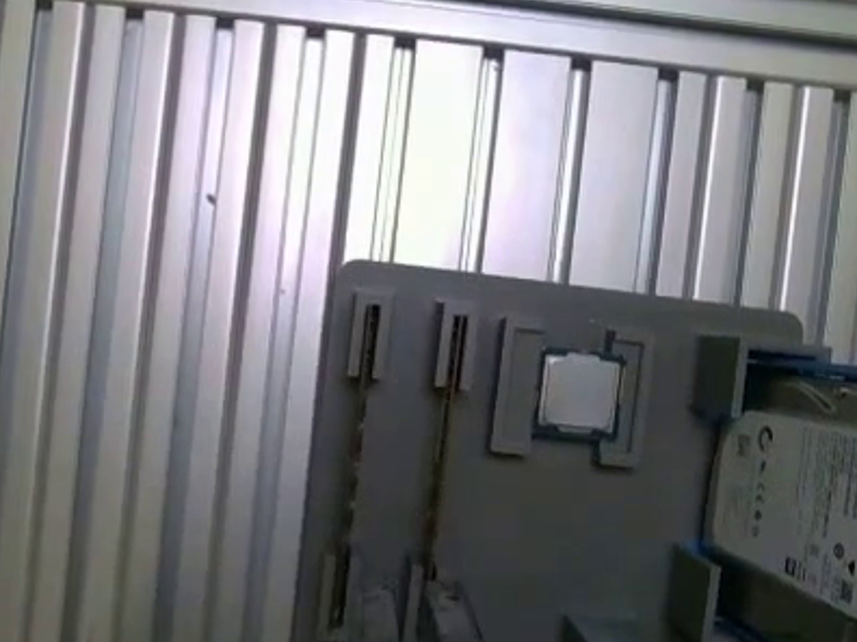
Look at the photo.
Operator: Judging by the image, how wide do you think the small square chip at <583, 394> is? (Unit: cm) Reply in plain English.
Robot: Side to side, the width of the small square chip at <583, 394> is about 3.3 centimetres.
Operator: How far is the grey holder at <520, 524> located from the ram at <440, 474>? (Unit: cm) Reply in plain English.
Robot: The straight-line distance between the grey holder at <520, 524> and the ram at <440, 474> is 4.3 centimetres.
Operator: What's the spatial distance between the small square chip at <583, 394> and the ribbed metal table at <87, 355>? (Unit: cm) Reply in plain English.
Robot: The direct distance between the small square chip at <583, 394> and the ribbed metal table at <87, 355> works out to 21.3 centimetres.
